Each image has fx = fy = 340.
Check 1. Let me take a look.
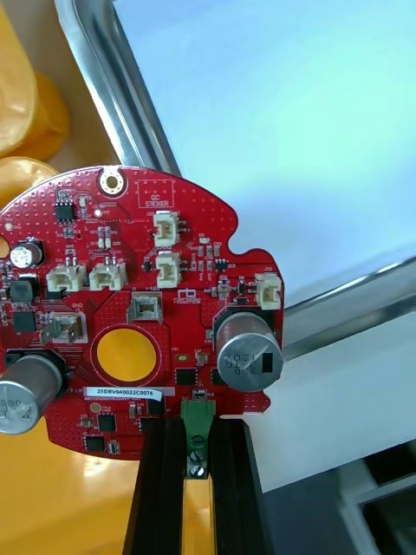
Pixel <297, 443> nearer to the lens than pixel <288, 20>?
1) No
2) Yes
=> 1
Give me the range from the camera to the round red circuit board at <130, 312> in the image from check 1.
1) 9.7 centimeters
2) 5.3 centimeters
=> 1
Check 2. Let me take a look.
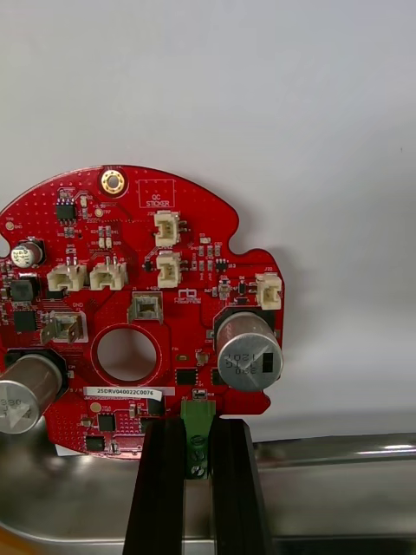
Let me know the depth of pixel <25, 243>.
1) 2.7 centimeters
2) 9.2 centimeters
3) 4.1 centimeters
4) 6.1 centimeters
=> 2
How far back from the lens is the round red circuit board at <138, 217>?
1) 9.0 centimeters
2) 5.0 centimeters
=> 1
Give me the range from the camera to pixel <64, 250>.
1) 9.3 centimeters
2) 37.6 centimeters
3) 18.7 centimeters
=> 1
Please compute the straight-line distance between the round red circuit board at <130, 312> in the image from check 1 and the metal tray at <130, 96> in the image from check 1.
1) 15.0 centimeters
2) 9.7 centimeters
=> 1
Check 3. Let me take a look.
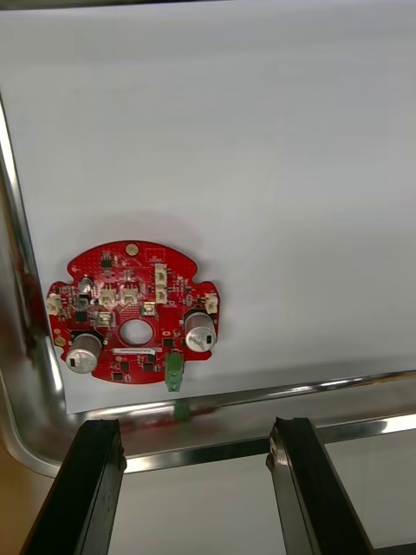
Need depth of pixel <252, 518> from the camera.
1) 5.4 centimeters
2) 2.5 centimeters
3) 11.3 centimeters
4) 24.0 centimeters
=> 4
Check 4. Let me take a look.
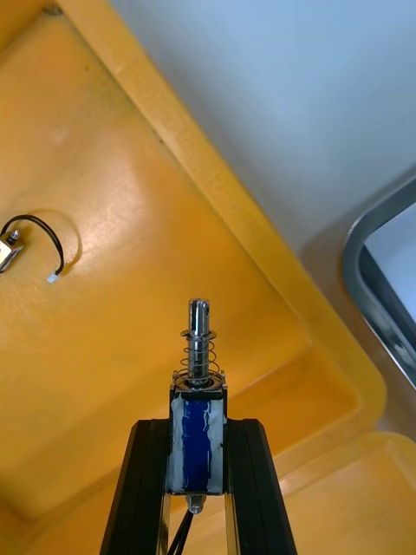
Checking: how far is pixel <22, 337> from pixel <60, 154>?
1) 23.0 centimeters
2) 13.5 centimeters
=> 2
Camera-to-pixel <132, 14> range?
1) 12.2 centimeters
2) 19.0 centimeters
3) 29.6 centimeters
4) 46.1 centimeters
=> 2
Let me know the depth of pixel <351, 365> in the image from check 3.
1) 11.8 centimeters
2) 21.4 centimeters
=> 2
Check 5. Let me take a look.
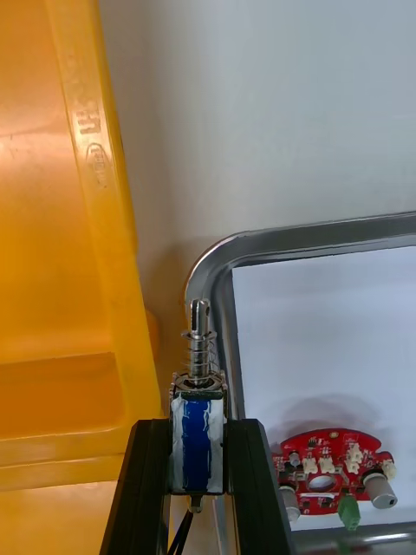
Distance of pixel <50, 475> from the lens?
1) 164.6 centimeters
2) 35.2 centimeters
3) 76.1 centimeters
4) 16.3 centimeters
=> 4
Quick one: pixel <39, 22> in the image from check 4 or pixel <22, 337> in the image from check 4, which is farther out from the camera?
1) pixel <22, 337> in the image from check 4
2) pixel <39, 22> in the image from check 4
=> 1
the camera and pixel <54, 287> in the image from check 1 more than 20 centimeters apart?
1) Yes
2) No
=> 2
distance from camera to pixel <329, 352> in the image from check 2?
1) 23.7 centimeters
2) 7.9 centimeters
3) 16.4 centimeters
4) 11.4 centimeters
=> 4
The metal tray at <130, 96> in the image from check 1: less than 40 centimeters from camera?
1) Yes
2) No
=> 1
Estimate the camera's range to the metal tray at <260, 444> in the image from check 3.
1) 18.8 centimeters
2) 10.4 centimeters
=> 1
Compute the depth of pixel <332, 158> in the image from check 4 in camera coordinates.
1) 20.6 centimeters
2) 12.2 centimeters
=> 1
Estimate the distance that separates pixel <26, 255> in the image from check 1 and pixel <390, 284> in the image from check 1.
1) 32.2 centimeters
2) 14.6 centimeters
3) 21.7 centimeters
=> 3
